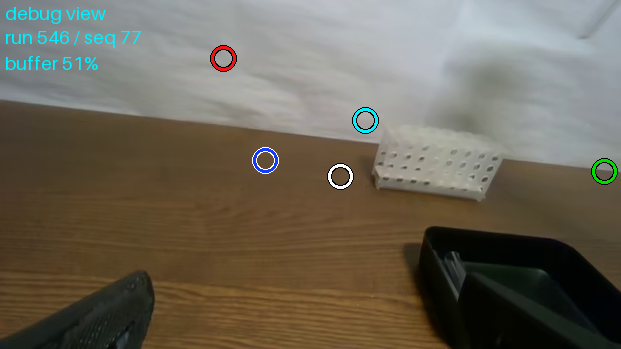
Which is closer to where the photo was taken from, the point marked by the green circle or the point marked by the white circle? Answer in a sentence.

Of the two, the point marked by the green circle and the point marked by the white circle, the one nearest the camera is the point marked by the white circle.

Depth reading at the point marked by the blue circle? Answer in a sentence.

The point marked by the blue circle sits 0.529m from the camera.

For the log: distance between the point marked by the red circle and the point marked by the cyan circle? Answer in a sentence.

In the real scene, the point marked by the red circle and the point marked by the cyan circle are separated by 0.293m, point to point.

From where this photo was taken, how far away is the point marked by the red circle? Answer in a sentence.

From the viewpoint of this photo, the point marked by the red circle is 0.563m away.

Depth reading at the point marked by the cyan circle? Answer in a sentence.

The distance between the lens and the point marked by the cyan circle is 0.631m.

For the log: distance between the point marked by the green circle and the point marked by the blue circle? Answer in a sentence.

The actual distance between the point marked by the green circle and the point marked by the blue circle is close to 0.765m.

